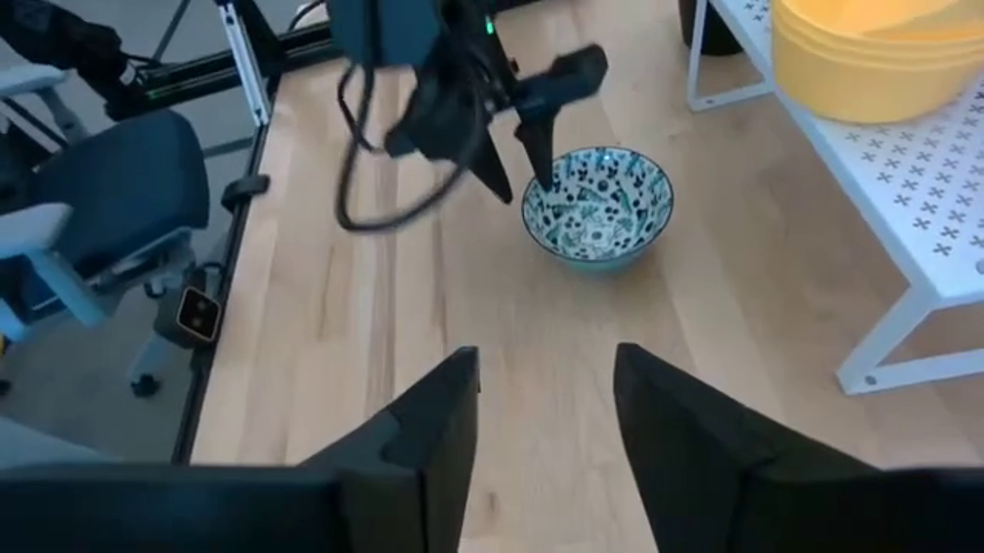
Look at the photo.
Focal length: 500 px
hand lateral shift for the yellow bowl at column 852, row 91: right by 17.5 cm
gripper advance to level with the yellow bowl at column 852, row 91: 17.9 cm
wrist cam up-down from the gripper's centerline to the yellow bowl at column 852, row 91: up by 5.8 cm
